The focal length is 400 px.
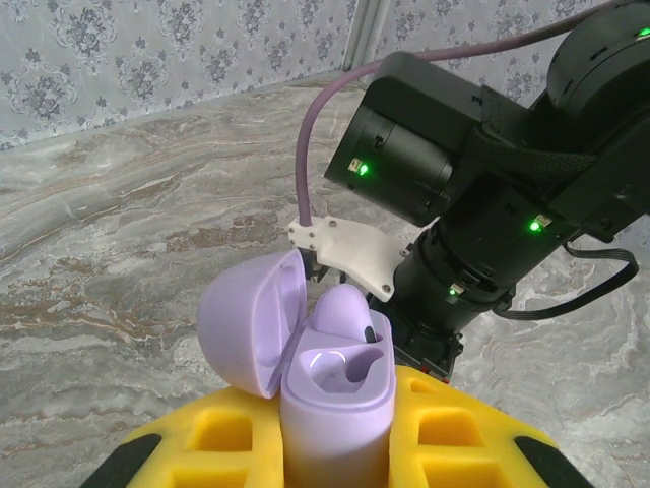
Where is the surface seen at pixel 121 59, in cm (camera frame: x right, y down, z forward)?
(-25.1, -22.3, 47.5)

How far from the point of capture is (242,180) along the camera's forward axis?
1.551 feet

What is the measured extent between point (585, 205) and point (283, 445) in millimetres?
153

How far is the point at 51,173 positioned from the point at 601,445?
1.931 ft

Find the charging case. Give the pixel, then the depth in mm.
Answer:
(336,407), 61 mm

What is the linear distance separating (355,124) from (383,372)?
13.6 centimetres

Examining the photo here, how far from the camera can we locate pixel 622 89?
13.7 cm

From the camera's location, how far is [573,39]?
17.3cm

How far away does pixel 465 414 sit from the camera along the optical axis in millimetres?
68

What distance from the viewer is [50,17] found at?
15.76 inches

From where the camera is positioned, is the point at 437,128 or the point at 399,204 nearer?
the point at 437,128

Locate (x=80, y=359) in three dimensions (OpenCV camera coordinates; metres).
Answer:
(-0.186, 0.086, 0.295)

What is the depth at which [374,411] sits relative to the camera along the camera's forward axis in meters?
0.061

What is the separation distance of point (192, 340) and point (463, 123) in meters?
0.263

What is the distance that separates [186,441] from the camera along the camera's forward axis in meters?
0.061

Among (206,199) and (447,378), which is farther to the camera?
(206,199)

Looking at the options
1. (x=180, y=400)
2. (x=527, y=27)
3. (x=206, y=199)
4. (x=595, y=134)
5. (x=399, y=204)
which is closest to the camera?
(x=595, y=134)

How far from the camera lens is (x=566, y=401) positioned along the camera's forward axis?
367 mm
